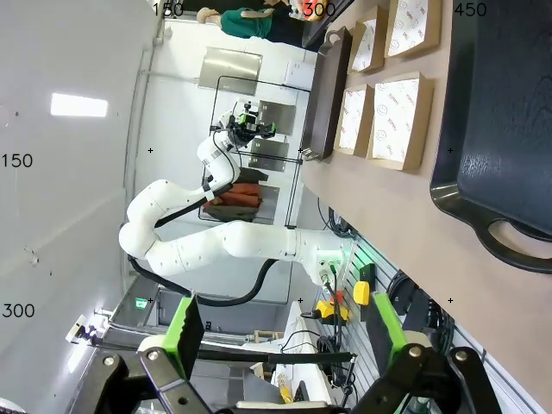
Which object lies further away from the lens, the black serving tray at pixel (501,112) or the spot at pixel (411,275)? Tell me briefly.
Probably the spot at pixel (411,275).
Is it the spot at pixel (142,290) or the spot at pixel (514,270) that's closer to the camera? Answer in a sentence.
That would be the spot at pixel (514,270).
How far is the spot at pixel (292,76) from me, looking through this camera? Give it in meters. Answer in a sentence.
It's 4.14 metres away.
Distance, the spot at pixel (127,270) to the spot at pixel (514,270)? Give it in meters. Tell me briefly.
Just about 4.78 metres.
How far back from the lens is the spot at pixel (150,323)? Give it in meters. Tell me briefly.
Depth: 3.92 metres.
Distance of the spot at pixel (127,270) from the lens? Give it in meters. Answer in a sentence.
The camera is 4.26 metres from the spot at pixel (127,270).
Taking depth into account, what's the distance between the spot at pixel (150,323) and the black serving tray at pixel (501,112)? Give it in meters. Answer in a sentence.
It's about 4.47 metres.
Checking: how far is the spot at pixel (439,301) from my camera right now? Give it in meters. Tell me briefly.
0.33 metres from the camera.
